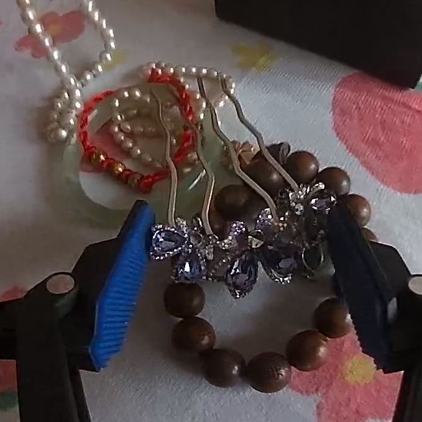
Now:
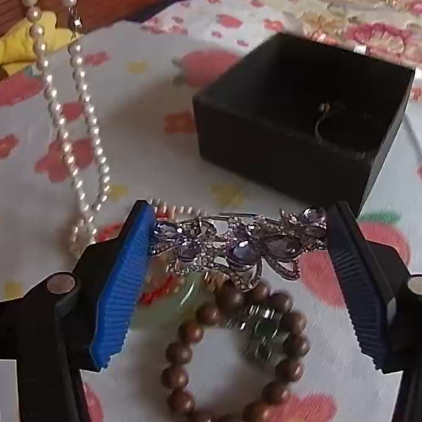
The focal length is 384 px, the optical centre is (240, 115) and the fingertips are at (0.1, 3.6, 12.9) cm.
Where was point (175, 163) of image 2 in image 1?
[186, 25]
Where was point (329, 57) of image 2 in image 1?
out of view
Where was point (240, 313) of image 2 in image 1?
[279, 198]
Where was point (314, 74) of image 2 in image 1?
out of view
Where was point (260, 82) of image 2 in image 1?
out of view
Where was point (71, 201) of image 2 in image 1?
[54, 75]
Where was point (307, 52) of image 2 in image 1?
out of view
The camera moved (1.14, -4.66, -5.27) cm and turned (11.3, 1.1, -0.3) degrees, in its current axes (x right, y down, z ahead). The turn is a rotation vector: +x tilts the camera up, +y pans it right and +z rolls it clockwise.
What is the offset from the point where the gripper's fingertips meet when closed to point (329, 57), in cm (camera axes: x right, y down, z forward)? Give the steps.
In image 1: out of view, so can't triangulate
Depth ≈ 32.2 cm
Right of the camera ≈ 7.7 cm
Down from the camera ≈ -5.0 cm
Offset = (right, down, depth) − fingertips = (7.7, -5.0, 32.2) − (0.1, 3.6, 12.9) = (7.6, -8.6, 19.3) cm
Would closing now pinch that exact spot? no
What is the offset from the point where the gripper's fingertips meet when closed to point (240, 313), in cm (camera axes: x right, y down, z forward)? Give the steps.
In image 1: (279, 198)
Lens distortion: noticeable, but triangulation still works here
Corrected for the turn = (279, 198) rotated by (-11.3, -1.1, 0.3) degrees = (273, 282)
Disparity in x = 273 − 240 = 33 px
Pixels from centre = 273 − 240 = 33 px
Depth = (focal length × move right − pixels from centre × move ahead) / disparity = (384 × 1.14 − 33 × (-5.27)) / 33 = (437.76 − (-173.91)) / 33 = 611.67 / 33 = 18.5 cm
Right of the camera ≈ 0.0 cm
Down from the camera ≈ 10.5 cm
Offset = (right, down, depth) − fingertips = (0.0, 10.5, 18.5) − (0.1, 3.6, 12.9) = (-0.1, 6.9, 5.6) cm
Would closing now pinch that exact spot? no
